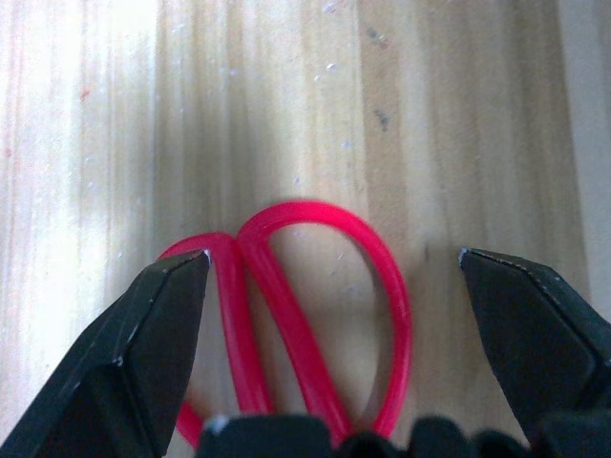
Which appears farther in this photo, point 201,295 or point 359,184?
point 359,184

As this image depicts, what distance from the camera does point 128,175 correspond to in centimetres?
13.8

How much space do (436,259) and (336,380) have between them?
4.6cm

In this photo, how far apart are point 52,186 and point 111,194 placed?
0.027m

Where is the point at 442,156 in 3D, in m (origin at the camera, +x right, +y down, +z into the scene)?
(0.041, -0.023, 0.113)

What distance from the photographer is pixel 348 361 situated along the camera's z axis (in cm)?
11.0

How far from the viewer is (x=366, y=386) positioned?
0.353 ft

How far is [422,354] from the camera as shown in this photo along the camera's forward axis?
106 millimetres

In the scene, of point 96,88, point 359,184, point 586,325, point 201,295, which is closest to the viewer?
point 586,325

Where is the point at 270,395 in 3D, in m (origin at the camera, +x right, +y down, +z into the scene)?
(-0.010, 0.049, 0.112)

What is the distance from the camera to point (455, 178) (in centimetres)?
11.1

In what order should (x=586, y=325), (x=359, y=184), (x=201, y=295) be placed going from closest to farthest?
(x=586, y=325)
(x=201, y=295)
(x=359, y=184)

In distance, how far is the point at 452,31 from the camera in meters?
0.116

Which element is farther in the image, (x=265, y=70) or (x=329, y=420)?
(x=265, y=70)

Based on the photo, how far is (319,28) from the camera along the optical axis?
0.127 m

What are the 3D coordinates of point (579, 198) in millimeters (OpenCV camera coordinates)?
(75, -9, 103)

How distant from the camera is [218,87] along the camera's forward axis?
0.134m

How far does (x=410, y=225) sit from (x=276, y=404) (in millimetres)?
66

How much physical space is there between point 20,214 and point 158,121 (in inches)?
2.66

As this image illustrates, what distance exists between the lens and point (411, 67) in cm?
11.8

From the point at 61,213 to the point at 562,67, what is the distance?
0.574 ft
